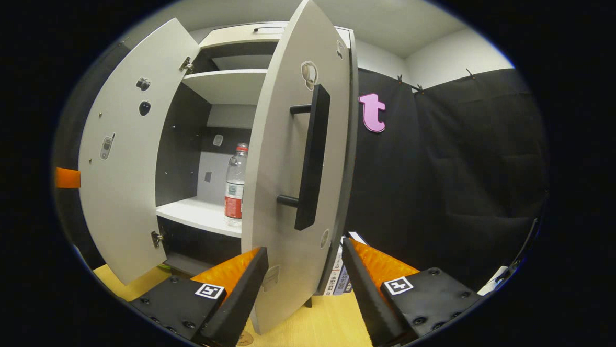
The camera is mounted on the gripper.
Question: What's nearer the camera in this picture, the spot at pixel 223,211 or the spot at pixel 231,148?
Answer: The spot at pixel 223,211.

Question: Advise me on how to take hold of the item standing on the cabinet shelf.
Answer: Grip the plastic bottle gently around its middle and keep it upright so it doesn't tip or get crushed.

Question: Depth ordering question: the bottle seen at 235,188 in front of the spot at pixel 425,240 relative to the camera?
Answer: Yes.

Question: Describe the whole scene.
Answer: A white cabinet stands with its doors open, showing shelves and a clear bottle with a red and white label. Dark fabric hangs on the wall to the right, with a pink letter t near the cabinet. The gripper's two black and orange fingers reach in from the bottom, above a yellowish wood-like surface.

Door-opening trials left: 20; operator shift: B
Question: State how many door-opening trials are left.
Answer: 20 trials

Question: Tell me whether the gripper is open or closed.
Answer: The gripper is open, with a wide gap between its two fingers.

